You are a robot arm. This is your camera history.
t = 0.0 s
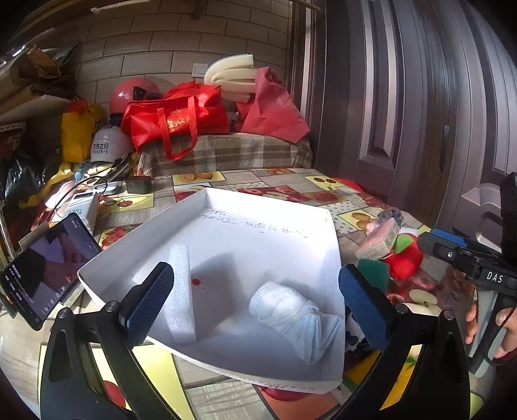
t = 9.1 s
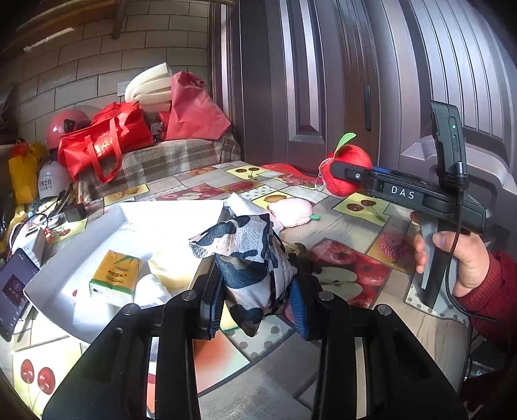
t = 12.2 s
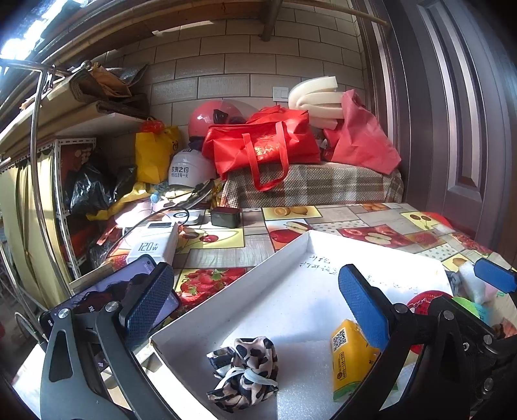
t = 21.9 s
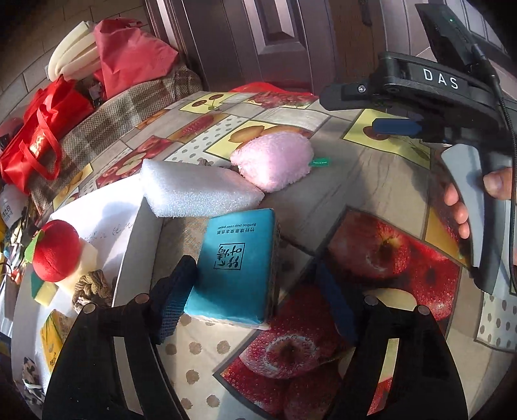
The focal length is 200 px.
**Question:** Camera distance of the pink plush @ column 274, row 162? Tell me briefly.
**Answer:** 162 mm from the camera.

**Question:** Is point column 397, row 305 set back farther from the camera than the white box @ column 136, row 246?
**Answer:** Nope

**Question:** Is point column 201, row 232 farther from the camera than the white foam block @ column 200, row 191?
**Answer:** Yep

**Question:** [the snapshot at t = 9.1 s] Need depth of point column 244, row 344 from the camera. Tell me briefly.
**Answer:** Roughly 153 mm.

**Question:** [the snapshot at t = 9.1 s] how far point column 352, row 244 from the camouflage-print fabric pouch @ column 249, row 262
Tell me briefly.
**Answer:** Roughly 247 mm in a straight line.

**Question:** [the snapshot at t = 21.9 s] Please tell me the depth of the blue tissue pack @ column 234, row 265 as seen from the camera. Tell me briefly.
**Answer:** Roughly 110 mm.

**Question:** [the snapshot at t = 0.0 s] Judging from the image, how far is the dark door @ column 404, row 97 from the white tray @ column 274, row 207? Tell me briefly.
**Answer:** That's roughly 766 mm.

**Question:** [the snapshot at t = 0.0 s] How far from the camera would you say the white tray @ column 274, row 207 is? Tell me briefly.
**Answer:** That's 368 mm.

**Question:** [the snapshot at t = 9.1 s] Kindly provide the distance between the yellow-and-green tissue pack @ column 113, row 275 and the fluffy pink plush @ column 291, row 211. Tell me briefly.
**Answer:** That's roughly 277 mm.

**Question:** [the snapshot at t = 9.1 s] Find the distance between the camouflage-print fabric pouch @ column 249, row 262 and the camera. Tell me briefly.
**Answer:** I'd say 89 mm.

